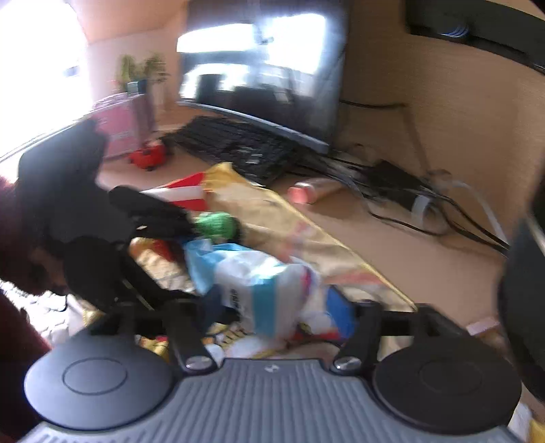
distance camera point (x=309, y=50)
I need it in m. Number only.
0.307
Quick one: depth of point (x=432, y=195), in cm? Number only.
29.0
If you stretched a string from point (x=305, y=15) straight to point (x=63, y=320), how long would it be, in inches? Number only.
21.2
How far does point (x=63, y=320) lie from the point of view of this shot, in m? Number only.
0.217
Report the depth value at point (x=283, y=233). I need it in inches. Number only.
13.4
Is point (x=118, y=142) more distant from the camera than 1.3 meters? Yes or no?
no
